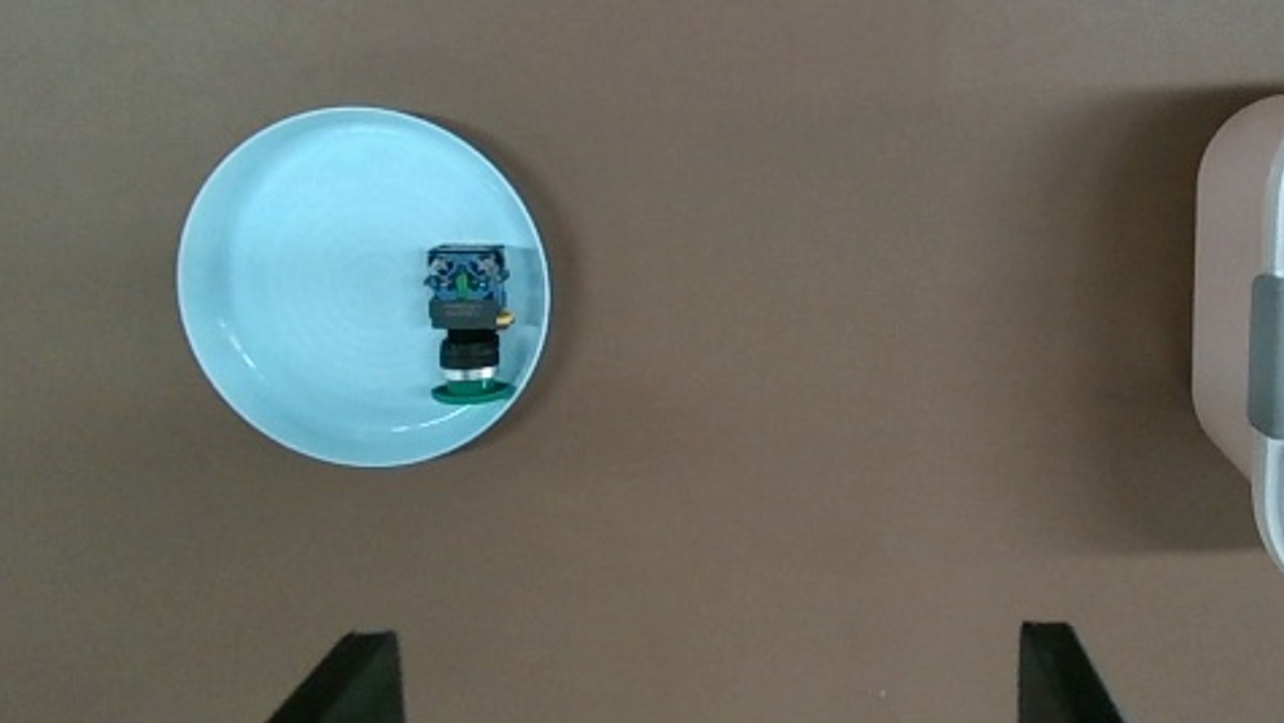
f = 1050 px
> How far back from the lens is the blue plate, in inches? Return JSON.
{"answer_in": 20.9}
> What's the actual width across the blue plate, in inches? Return JSON.
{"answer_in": 7.1}
